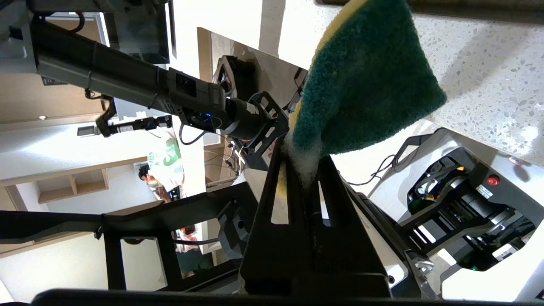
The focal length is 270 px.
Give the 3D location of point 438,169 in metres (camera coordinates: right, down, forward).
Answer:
(0.560, 0.059, 0.922)

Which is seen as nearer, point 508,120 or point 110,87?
point 508,120

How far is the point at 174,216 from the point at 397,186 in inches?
38.99

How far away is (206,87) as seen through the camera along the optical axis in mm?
525

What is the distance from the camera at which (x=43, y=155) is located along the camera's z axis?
2770mm

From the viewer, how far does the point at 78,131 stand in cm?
292.9

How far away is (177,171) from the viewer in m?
1.767

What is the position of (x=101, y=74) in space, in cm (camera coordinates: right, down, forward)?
(-25.2, -11.4, 39.8)

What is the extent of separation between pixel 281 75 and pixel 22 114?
268.9 centimetres

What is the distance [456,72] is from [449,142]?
721 mm

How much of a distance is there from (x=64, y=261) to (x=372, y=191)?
3.631 metres

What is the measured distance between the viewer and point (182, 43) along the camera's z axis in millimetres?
1250

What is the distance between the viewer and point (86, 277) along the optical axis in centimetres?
328.9

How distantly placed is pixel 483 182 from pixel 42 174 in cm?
357.1

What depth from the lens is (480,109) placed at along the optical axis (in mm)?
248

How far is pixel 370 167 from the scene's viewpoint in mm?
1200

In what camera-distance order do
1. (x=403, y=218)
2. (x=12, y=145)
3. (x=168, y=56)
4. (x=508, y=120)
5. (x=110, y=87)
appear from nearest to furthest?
(x=508, y=120) < (x=110, y=87) < (x=403, y=218) < (x=168, y=56) < (x=12, y=145)

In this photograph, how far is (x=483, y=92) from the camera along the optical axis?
243 millimetres

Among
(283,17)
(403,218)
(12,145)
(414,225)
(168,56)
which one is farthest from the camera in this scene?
(12,145)

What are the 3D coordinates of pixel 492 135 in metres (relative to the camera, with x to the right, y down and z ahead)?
(0.198, -0.015, 0.244)

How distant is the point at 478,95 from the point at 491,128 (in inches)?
1.25

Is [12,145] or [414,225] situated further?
[12,145]

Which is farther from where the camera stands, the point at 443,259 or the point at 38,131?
the point at 38,131
